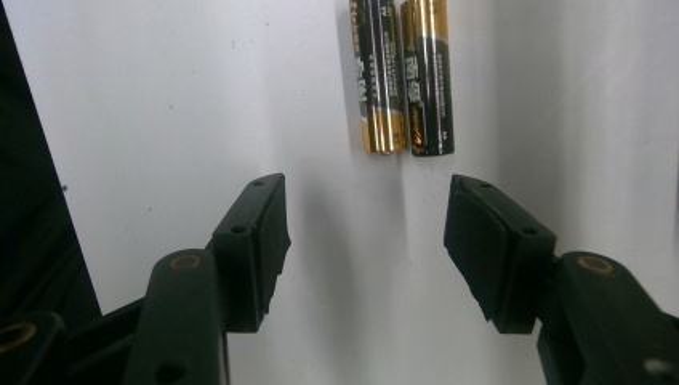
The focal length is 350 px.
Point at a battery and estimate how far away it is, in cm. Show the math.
Pixel: (388, 140)
Opposite edges: (358, 78), (401, 74)
Size in pixels = √((401 - 358)² + (78 - 74)²) = 43 px
Real size ≈ 1.3 cm
Depth = focal length · real size / size in pixels = 350 · 1.3 / 43 = 10.6 cm
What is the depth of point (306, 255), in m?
0.131
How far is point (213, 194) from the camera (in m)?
0.126
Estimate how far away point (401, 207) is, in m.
0.129
